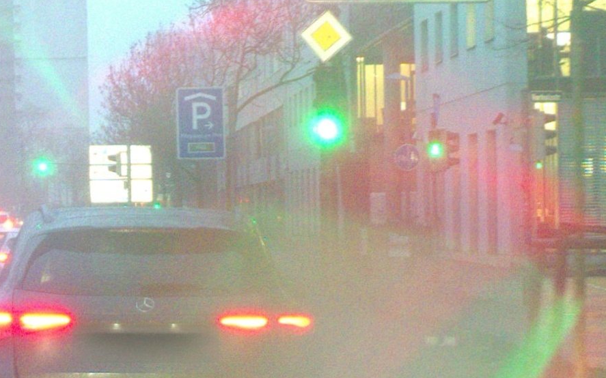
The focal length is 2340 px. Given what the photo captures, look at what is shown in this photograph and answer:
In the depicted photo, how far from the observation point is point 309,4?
82.3 feet

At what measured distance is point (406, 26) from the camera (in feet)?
82.6

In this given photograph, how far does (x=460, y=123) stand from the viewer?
161 feet

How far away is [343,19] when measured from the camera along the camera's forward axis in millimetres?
25112

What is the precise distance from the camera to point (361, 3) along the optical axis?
989 inches

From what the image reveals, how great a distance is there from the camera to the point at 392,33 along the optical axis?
25.1 metres
